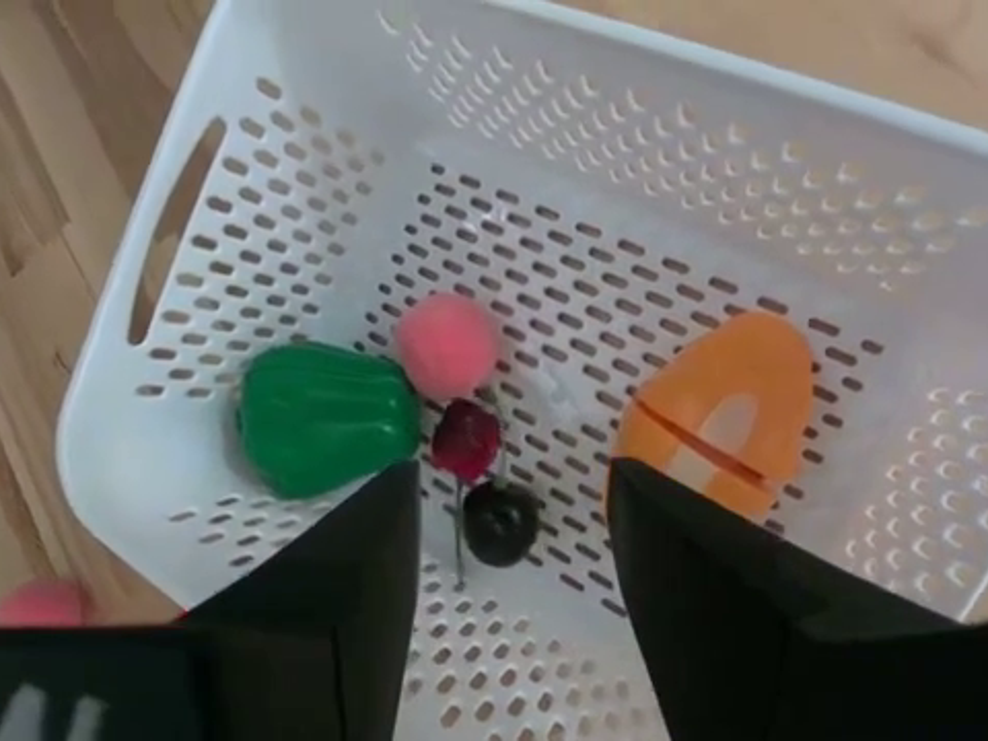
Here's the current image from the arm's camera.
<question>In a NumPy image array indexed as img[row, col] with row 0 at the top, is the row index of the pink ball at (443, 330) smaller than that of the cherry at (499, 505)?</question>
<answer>yes</answer>
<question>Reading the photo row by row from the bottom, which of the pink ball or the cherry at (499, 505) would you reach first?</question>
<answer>the cherry</answer>
